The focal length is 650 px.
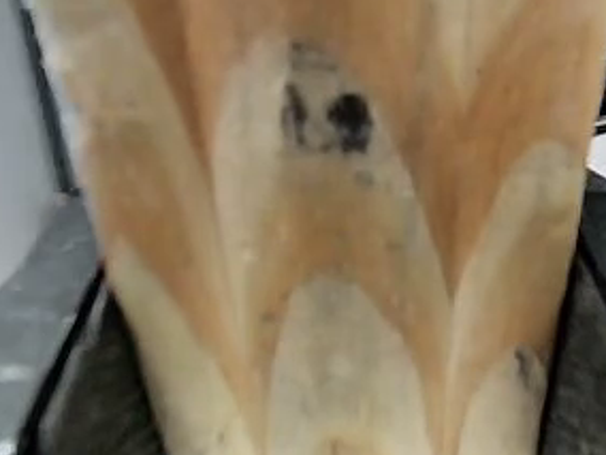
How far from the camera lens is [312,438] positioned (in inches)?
2.69

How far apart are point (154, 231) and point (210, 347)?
13mm

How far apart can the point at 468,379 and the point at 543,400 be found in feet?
0.036

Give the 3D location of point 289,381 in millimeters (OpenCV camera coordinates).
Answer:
(-1, 14, 65)

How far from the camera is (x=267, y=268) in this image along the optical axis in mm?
58

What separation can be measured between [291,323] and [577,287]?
28 mm

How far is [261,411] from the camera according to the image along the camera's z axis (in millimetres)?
67

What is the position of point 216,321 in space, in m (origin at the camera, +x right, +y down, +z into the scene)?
(-0.008, 0.009, 0.062)

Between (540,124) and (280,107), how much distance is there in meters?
0.023

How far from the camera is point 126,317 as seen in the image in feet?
0.211

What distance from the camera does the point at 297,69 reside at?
0.166ft

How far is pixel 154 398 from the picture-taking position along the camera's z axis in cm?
7.0

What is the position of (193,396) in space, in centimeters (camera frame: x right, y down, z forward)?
(-1.1, 1.7, 6.8)

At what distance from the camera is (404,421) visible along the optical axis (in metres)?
0.067

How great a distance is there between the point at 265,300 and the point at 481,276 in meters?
0.020

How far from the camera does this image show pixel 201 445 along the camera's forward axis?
7.2cm

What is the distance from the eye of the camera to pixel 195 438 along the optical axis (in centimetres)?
7.2
